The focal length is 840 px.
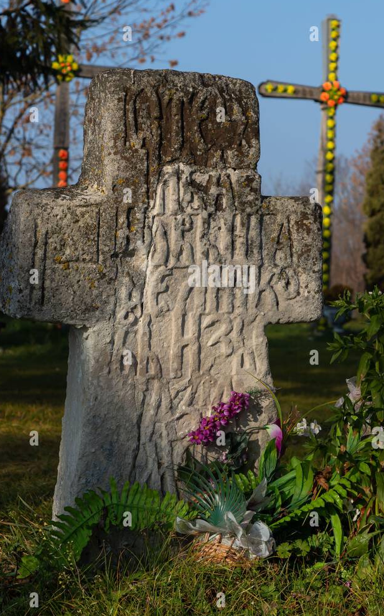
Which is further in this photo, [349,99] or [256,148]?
[349,99]

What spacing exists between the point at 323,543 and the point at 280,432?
23.9 inches

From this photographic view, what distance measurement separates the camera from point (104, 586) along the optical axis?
3.36 metres

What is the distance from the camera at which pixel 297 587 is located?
11.0 feet

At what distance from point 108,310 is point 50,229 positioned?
17.7 inches

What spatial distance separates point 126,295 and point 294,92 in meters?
11.6

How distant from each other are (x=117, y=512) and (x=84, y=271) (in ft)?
3.53

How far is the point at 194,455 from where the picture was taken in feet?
13.1

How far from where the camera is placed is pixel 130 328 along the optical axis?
153 inches

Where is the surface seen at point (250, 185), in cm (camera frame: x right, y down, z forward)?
(28, -59, 402)

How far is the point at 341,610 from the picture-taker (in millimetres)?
3174

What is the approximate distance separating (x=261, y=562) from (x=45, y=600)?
0.88 meters

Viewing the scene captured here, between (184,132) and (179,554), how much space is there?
6.26 ft

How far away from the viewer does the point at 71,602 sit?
3253 millimetres

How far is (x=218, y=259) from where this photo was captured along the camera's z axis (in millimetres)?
3986

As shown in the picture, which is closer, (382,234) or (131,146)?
(131,146)

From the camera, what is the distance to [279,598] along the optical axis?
130 inches

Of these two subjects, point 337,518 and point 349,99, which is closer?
point 337,518

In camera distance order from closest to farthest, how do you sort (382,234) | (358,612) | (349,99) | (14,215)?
(358,612) → (14,215) → (349,99) → (382,234)

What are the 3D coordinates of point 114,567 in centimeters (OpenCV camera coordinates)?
(-34, 113, 368)

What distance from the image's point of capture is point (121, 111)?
3895 millimetres

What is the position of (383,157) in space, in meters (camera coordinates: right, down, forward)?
(4.49, -3.54, 19.56)

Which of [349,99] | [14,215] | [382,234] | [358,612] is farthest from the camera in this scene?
[382,234]
